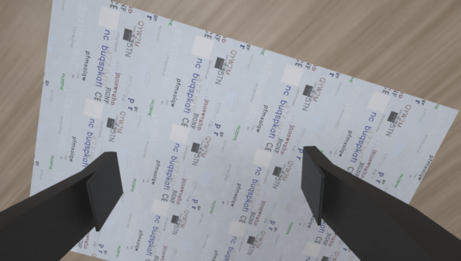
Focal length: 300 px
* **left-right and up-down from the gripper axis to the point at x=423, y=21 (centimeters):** 14.0 right, 6.8 up
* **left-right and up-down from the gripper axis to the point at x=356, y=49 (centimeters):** 9.8 right, 4.9 up
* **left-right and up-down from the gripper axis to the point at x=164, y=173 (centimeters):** 4.2 left, 4.6 down
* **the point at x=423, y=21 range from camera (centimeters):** 20.2
